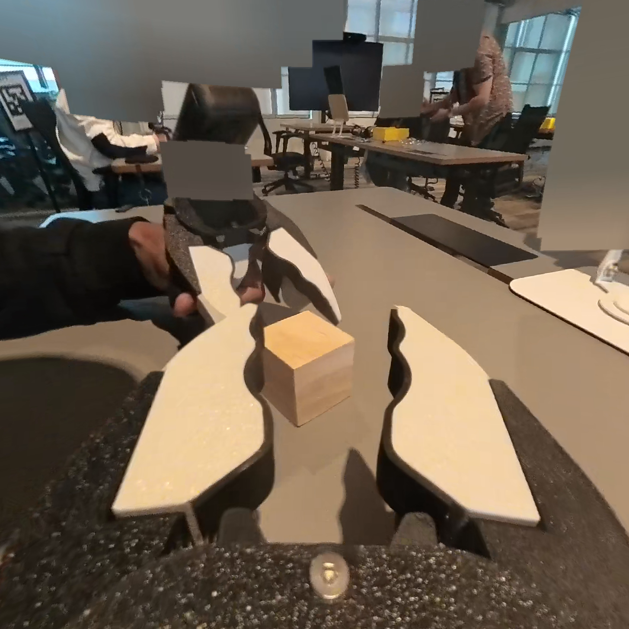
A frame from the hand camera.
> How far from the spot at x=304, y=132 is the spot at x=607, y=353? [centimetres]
464.8
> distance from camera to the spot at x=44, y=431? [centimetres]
23.0
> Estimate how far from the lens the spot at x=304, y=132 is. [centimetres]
434.8
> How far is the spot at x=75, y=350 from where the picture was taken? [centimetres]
30.8
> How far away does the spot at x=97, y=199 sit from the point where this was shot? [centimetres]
200.4
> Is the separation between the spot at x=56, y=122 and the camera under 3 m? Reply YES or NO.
YES.
